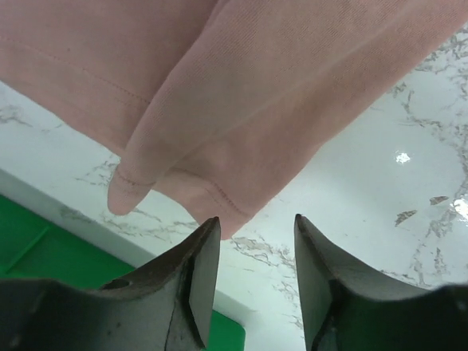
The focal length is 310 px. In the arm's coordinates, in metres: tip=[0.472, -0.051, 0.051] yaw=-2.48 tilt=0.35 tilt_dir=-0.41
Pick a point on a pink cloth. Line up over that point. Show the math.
Pink cloth: at (215, 90)
Spot straight below the gripper: (265, 190)
Gap right in the image ≈ -0.016 m
Gap up in the image ≈ 0.061 m
Image right, in the arm's axes = (cos(yaw), sin(yaw)) = (cos(-2.48), sin(-2.48)) = (-0.789, -0.614)
Image up, in the arm's axes = (-sin(yaw), cos(yaw)) = (0.614, -0.789)
Move = gap right * image right + gap up * image up = -0.016 * (-0.789, -0.614) + 0.061 * (0.614, -0.789) = (0.050, -0.038) m
New position = tip + move = (0.472, -0.051) + (0.050, -0.038) = (0.522, -0.089) m
Distance to move = sqrt(0.050^2 + (-0.038)^2) = 0.063 m
Lined up to begin with (within 0.02 m)? 0.063 >= 0.02, so no
